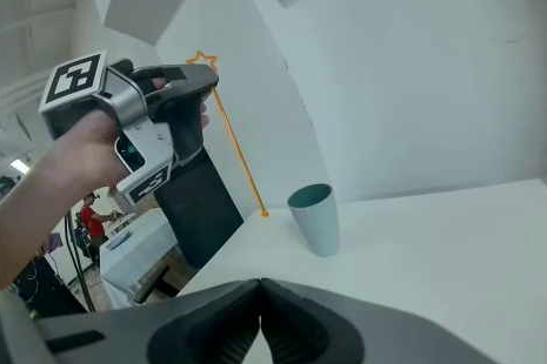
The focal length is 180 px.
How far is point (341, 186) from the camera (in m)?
0.456
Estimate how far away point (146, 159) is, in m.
0.134
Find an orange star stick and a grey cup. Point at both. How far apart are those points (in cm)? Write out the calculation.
Orange star stick: at (199, 54), depth ≈ 41.6 cm
Grey cup: at (309, 218), depth ≈ 27.2 cm
Gap across the image ≈ 50.6 cm
Depth gap = 41.6 − 27.2 = 14.4 cm
Straight-line distance = √(gap across the image² + depth gap²) = √(50.6² + 14.4²) = 52.6 cm
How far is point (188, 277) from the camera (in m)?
1.693
